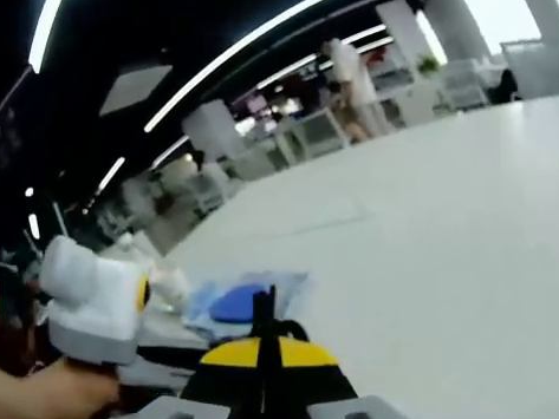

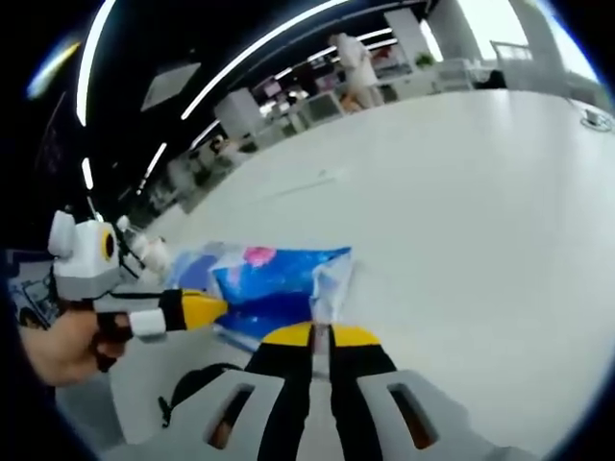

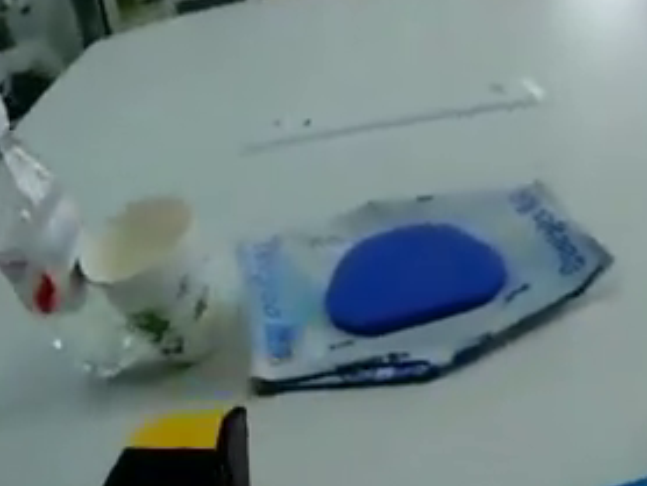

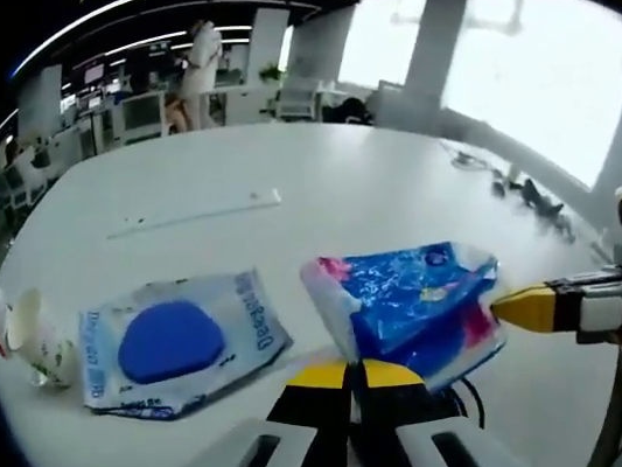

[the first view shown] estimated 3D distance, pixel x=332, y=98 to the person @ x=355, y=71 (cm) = 43.5
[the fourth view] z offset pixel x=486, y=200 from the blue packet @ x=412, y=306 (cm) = 41.2
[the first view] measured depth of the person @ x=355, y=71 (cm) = 209.0
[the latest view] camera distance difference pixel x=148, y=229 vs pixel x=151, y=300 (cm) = 10.9
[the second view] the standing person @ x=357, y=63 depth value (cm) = 160.0
